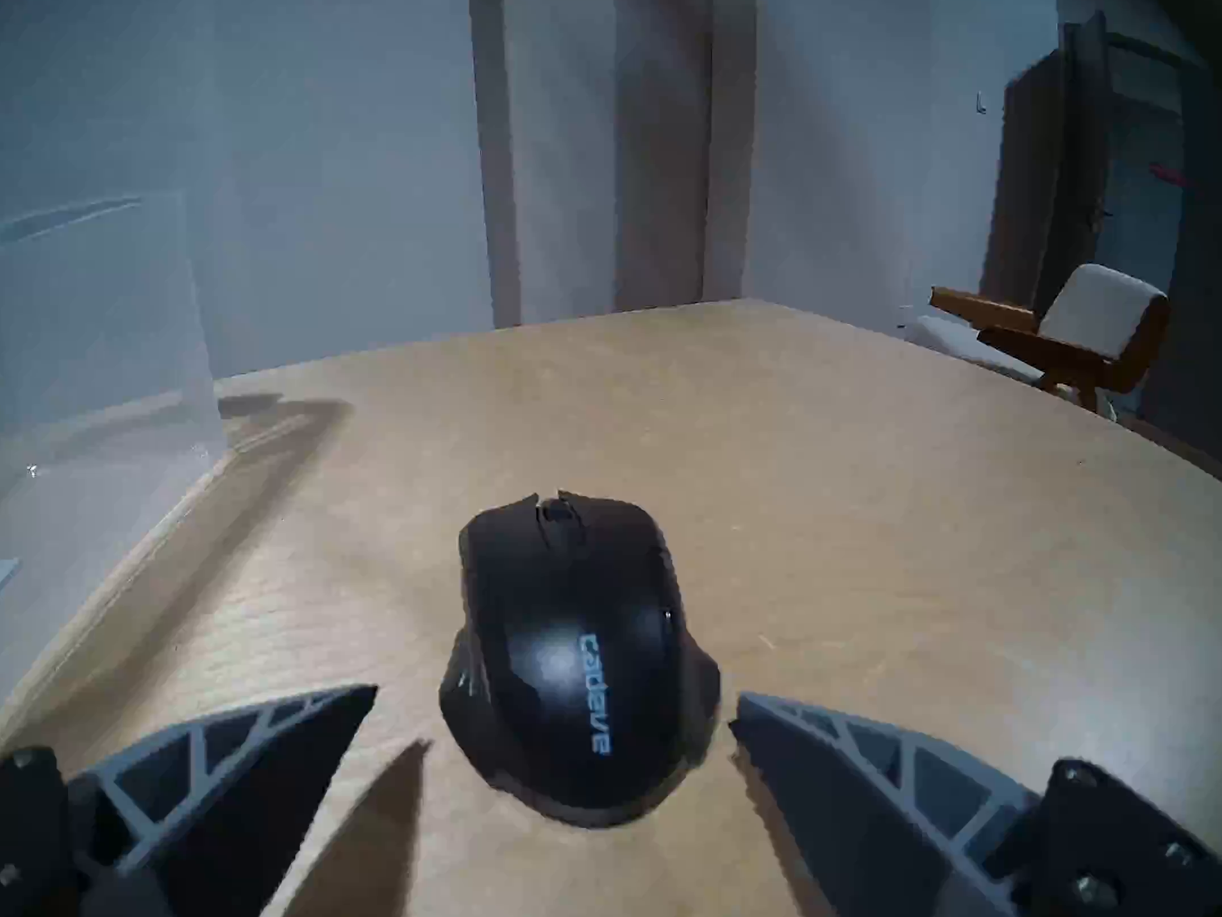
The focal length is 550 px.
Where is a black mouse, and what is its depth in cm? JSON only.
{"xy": [581, 696], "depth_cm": 12.0}
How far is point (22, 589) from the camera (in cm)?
15.3
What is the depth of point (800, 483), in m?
0.25
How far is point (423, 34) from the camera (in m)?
0.98
